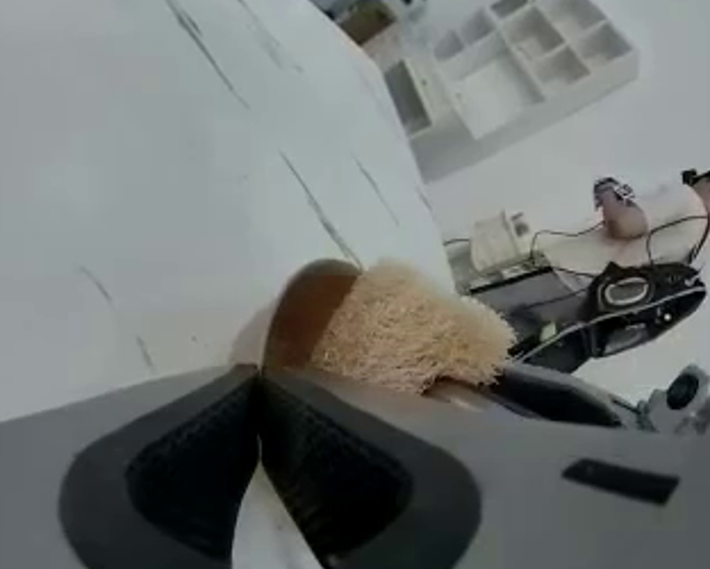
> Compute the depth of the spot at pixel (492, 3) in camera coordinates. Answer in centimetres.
203.9
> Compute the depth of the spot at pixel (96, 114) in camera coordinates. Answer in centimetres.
11.2
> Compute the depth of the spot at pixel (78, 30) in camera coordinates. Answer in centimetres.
10.4
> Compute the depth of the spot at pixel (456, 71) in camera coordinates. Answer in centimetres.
225.9
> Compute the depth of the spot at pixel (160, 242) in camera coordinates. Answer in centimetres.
13.4
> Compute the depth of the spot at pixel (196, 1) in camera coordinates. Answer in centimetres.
18.8
